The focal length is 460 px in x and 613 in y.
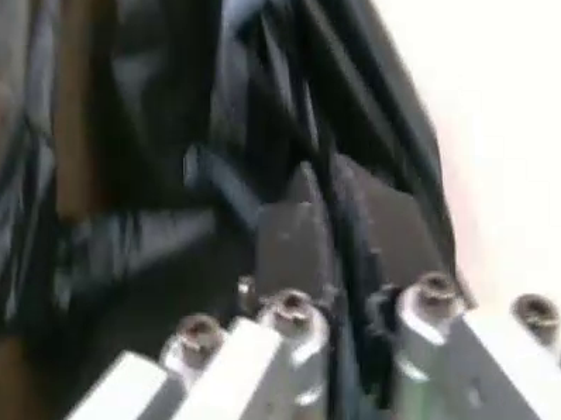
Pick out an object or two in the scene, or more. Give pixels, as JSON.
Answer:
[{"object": "bag", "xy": [110, 126]}]

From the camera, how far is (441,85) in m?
0.333

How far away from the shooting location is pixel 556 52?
1.018 feet

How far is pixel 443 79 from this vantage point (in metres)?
0.332

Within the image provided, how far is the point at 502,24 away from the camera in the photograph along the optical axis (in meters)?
0.314

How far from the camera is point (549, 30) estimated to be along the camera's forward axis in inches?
12.14

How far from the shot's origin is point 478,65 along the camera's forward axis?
32.3 centimetres

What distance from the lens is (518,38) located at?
1.028ft
